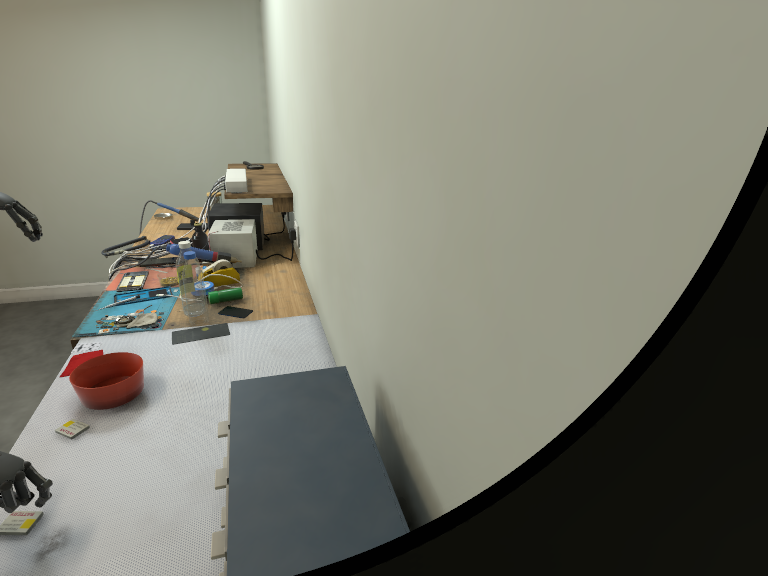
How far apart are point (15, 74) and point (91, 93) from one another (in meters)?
0.370

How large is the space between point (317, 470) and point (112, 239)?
308.6cm

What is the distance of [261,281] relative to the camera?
152.0 cm

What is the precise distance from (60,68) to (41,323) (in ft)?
4.967

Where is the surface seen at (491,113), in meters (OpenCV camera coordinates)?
(0.077, -0.126, 0.317)

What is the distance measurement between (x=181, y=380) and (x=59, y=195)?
254.2 cm

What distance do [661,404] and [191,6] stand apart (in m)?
3.289

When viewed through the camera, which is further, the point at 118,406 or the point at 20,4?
the point at 20,4

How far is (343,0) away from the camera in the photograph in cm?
70.2

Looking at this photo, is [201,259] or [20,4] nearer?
[201,259]

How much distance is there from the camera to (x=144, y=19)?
256.7cm

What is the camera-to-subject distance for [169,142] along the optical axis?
2.852m

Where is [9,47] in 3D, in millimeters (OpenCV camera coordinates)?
(-2079, -1335, 2445)

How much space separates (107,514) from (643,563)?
0.850m

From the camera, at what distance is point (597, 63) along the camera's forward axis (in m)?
0.220

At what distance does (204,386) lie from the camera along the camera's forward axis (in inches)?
38.18

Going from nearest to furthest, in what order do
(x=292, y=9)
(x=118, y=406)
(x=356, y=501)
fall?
(x=356, y=501) → (x=118, y=406) → (x=292, y=9)

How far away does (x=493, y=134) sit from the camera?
0.317 m

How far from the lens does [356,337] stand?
0.825m

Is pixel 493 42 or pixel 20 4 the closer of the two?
pixel 493 42

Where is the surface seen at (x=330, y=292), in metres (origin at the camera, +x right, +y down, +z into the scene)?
(-0.130, 0.011, 1.068)

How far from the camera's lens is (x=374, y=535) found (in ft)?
1.424

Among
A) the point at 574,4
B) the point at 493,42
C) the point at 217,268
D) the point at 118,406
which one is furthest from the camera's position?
the point at 217,268
